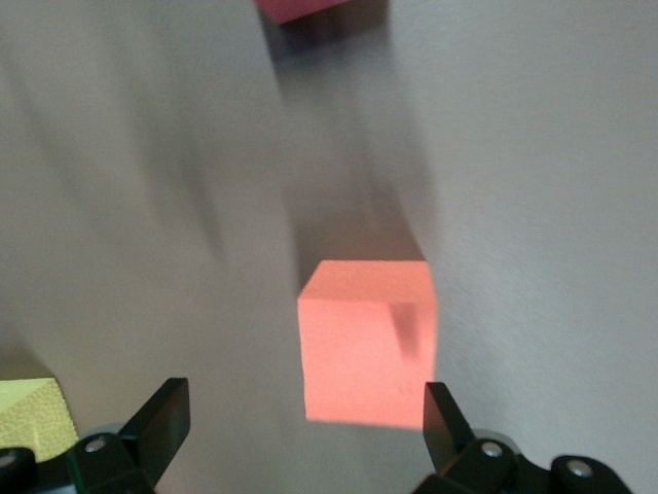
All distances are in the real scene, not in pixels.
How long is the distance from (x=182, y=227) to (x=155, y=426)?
142mm

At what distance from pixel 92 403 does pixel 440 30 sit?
1.076 feet

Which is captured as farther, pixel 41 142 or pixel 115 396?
pixel 115 396

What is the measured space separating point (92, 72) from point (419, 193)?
0.652ft

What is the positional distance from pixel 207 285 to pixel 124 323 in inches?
2.69

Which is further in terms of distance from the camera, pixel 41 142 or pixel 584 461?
pixel 41 142

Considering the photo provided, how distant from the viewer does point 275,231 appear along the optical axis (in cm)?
23.2

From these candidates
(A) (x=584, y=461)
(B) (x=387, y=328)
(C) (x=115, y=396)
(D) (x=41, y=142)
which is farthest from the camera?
(C) (x=115, y=396)

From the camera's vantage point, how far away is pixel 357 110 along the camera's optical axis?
209mm

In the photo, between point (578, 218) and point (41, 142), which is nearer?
point (578, 218)

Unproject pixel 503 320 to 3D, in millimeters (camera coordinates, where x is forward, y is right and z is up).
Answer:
(223, 96, -39)

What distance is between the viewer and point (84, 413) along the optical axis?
0.289m

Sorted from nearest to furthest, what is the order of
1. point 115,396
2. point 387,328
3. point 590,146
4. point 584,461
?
point 584,461 < point 387,328 < point 590,146 < point 115,396

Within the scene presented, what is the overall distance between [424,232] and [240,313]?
12.2 centimetres

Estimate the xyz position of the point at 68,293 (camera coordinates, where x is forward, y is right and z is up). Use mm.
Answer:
(266, -178, -28)

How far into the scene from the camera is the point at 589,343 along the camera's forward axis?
0.218m

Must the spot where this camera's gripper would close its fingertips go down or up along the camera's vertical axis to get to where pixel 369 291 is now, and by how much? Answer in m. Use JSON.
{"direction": "up", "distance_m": 0.044}

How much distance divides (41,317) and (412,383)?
0.845 ft

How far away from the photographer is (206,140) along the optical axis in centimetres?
22.5

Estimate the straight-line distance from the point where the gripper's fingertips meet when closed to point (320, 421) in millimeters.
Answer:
105

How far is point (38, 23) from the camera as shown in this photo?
0.225 metres

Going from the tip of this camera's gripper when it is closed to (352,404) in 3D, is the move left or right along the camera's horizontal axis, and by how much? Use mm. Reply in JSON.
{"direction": "right", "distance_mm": 20}

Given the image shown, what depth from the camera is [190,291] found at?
0.250m

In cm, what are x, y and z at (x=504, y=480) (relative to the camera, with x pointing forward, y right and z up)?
(9.4, 4.1, -5.4)

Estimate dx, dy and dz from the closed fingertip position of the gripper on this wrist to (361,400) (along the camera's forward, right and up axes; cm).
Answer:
(1.8, 2.4, -0.6)

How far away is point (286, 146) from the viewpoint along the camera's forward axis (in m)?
0.219

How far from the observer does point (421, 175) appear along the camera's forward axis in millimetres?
212
